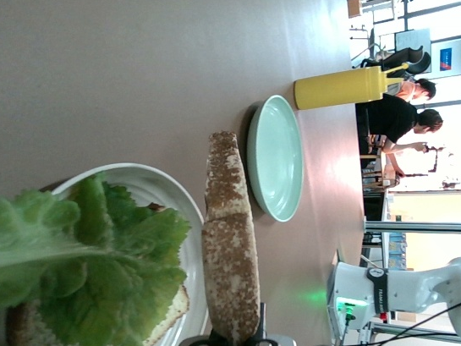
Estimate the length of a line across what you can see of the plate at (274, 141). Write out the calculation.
Real size: about 19.7 cm
Opposite edges: (275, 95), (275, 218)
Size in pixels = 218 - 95 = 123 px
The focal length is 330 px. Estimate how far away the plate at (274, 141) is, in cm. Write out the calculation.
Depth = focal length * real size / size in pixels = 330 * 19.7 / 123 = 52.9 cm
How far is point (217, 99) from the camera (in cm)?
40.8
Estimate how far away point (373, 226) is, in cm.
160.9
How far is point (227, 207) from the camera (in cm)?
13.4
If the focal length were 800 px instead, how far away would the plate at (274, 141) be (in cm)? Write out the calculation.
Depth = focal length * real size / size in pixels = 800 * 19.7 / 123 = 128.1 cm
